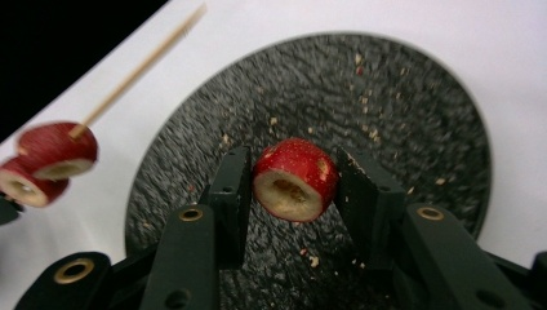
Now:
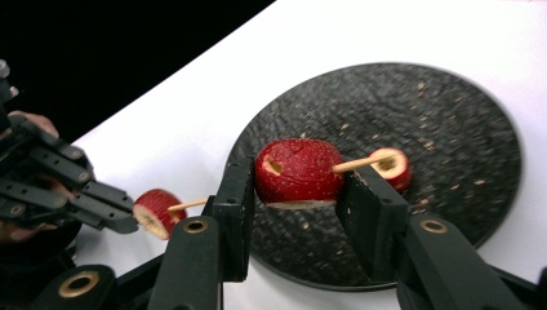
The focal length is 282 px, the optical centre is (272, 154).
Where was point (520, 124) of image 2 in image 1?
[475, 93]
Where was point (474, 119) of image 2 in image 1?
[423, 95]
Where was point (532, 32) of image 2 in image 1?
out of view
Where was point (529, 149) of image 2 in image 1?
[491, 124]
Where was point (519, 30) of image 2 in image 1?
out of view
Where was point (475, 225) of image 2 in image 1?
hidden
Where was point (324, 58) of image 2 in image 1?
[250, 38]
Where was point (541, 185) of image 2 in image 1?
[510, 171]
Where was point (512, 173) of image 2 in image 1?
[479, 165]
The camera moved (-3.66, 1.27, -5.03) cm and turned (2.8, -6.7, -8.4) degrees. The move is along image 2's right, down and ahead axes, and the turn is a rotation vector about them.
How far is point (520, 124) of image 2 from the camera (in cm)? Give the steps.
In image 1: (475, 93)
Lens distortion: small
Without the rotation = (475, 93) rotated by (-2.8, 6.7, 8.4) degrees = (535, 137)
Parallax in x = 535 - 520 = 15 px
Pixels from centre = 535 - 272 = 263 px
Depth = (focal length * move right - pixels from centre * move ahead) / parallax = (282 * (-3.66) - 263 * (-5.03)) / 15 = (-1032.12 - (-1322.89)) / 15 = 290.77 / 15 = 19.4 cm
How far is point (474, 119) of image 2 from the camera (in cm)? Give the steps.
In image 1: (423, 95)
Lens distortion: small
Without the rotation = (423, 95) rotated by (-2.8, 6.7, 8.4) degrees = (474, 132)
Parallax in y = 132 - 119 = 13 px
Pixels from centre = 132 - 154 = -22 px
Depth = (focal length * move down - pixels from centre * move ahead) / parallax = (282 * 1.27 - (-22) * (-5.03)) / 13 = (358.14 - 110.66) / 13 = 247.48 / 13 = 19.0 cm
